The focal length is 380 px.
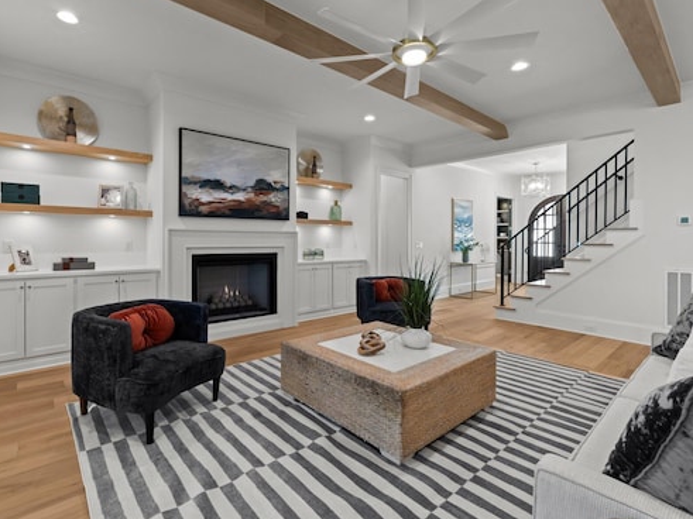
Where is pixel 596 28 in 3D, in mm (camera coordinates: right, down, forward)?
(1906, -1788, 3049)

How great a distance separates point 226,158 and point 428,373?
129 inches

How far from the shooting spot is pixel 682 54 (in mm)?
3545

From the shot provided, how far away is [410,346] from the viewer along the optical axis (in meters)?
2.59

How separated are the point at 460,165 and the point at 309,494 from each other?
762cm

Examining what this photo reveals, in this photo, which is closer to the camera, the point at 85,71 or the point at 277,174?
the point at 85,71

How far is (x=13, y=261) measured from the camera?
3.23 m

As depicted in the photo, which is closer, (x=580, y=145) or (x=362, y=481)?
(x=362, y=481)

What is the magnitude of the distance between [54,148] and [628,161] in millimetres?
6850

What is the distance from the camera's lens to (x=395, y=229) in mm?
6706

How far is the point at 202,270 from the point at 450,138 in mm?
4315

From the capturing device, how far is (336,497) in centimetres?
175

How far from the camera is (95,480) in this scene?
1761 millimetres

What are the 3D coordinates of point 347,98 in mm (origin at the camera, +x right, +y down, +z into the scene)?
(-1, -1875, 4325)

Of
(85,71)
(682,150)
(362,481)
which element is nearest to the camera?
(362,481)

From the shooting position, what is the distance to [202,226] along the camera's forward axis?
13.4 ft

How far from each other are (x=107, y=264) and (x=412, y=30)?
3.66 m

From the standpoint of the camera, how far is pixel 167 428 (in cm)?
226

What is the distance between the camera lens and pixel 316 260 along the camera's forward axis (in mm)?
5689

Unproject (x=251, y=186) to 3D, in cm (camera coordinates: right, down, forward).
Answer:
(-116, -89, 447)

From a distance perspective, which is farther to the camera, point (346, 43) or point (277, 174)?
point (277, 174)

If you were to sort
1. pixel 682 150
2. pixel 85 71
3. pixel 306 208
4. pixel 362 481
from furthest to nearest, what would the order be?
pixel 306 208 > pixel 682 150 > pixel 85 71 > pixel 362 481

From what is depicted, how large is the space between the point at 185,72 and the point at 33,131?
1577 mm
